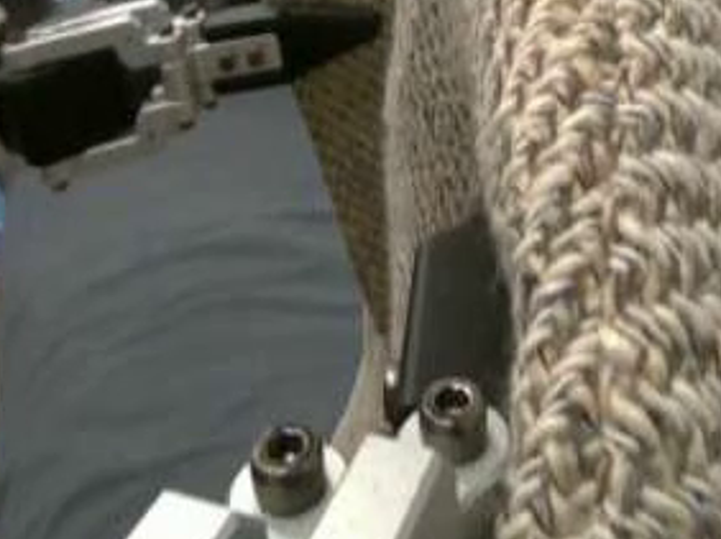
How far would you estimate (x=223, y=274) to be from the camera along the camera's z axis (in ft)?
3.463

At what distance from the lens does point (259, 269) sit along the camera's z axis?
105.5cm

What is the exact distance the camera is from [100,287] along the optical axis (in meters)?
1.060

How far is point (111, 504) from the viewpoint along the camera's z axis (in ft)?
2.727

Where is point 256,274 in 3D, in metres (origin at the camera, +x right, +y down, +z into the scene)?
(-0.121, 0.004, 1.050)

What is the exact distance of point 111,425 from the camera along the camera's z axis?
900 millimetres

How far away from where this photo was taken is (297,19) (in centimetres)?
30.0

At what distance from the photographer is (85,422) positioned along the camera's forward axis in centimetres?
91.2

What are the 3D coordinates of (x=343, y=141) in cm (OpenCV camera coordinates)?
(-0.5, -3.7, 32.6)

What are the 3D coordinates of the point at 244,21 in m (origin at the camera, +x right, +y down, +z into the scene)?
(-0.040, -0.066, 0.301)

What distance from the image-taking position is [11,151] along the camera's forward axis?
30.9cm

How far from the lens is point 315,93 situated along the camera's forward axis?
31.8 cm
